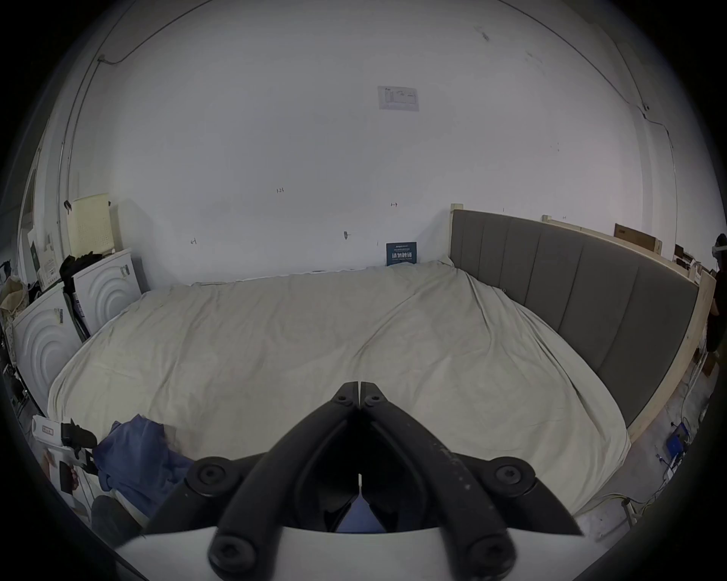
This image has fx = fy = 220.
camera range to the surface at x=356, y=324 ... 60.7 cm
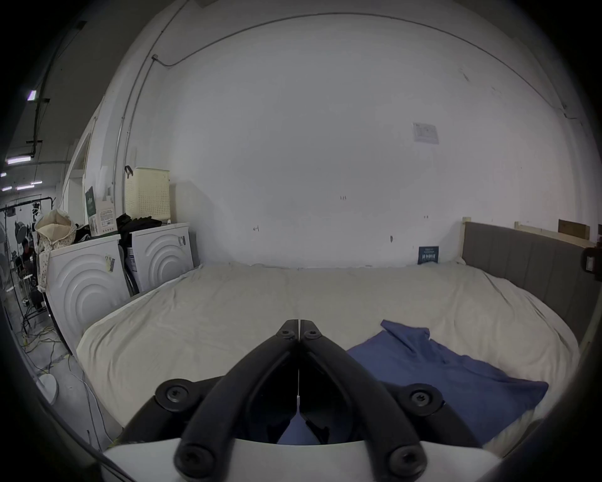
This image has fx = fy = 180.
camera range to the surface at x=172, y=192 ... 142.3 cm
